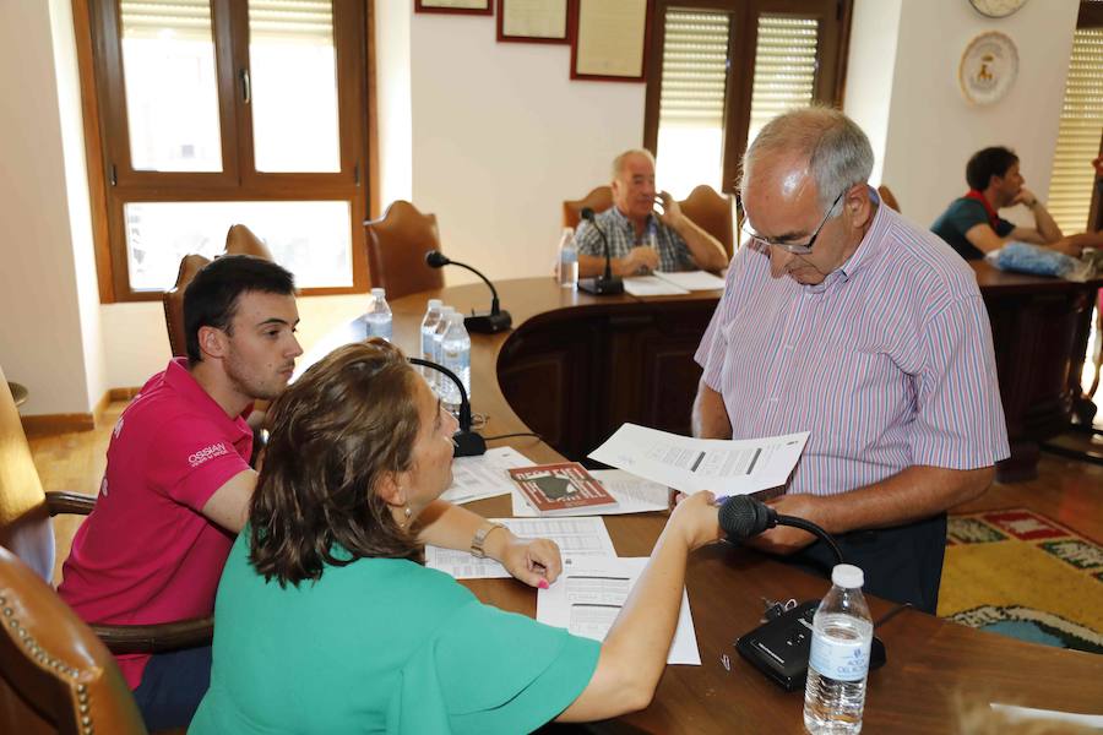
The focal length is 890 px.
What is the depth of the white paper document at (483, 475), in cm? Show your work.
Edges: (451, 484), (535, 463)
Actual size: about 17.7 cm
Size in pixels = sqrt((535 - 451)^2 + (484 - 463)^2) = 87 px
Distance from the camera = focal length * actual size / size in pixels = 890 * 17.7 / 87 = 181.1 cm
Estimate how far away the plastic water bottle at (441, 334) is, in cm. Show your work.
Edges: (449, 306), (433, 362)
Actual size: about 17.1 cm
Size in pixels = sqrt((449 - 433)^2 + (362 - 306)^2) = 58 px
Distance from the camera = focal length * actual size / size in pixels = 890 * 17.1 / 58 = 262.4 cm
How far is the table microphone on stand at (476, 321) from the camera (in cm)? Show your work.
Edges: (437, 250), (490, 335)
Actual size: about 33.6 cm
Size in pixels = sqrt((490 - 437)^2 + (335 - 250)^2) = 100 px
Distance from the camera = focal length * actual size / size in pixels = 890 * 33.6 / 100 = 299.0 cm
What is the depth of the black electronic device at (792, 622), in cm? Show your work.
Edges: (746, 494), (797, 690)
Actual size: about 27.7 cm
Size in pixels = sqrt((797 - 746)^2 + (690 - 494)^2) = 203 px
Distance from the camera = focal length * actual size / size in pixels = 890 * 27.7 / 203 = 121.4 cm
